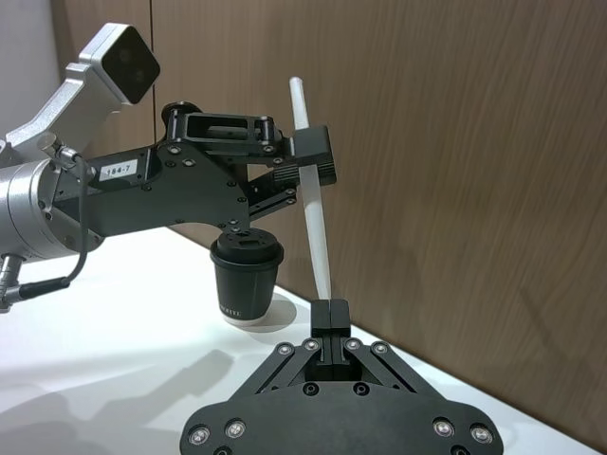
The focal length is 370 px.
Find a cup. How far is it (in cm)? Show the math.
Location: (246, 285)
Endpoints: (216, 280), (278, 269)
Apparent size = √((278 − 216)² + (280 − 269)²) = 63 px
Physical size ≈ 7.5 cm
Depth = focal length × physical size ÷ apparent size = 370 × 7.5 ÷ 63 = 44.0 cm
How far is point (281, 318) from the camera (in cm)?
48.7
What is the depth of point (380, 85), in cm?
38.9
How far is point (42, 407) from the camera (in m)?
0.33
